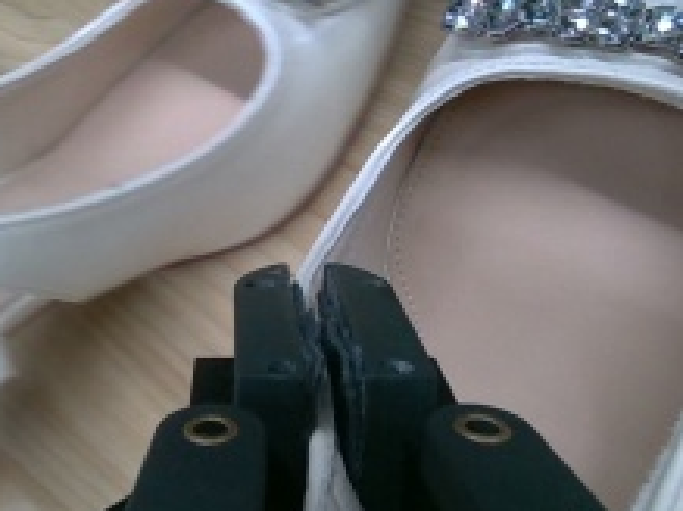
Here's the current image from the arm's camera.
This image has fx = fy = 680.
[request] Who is nearer to the camera, the surface at <145, 101> or the surface at <575, 216>?
[reply] The surface at <575, 216>
[request] The surface at <509, 141> — depth?
[reply] Roughly 17.0 centimetres
[request] What's the distance to the surface at <369, 503> from the camera position?
[reply] Roughly 7.9 centimetres
[request] Let me know the depth of the surface at <425, 229>.
[reply] Roughly 16.9 centimetres
[request] distance camera the surface at <198, 275>
[reply] Roughly 18.2 centimetres
[request] Work out how far the surface at <285, 144> is from the camera's viewpoint.
[reply] Roughly 15.5 centimetres
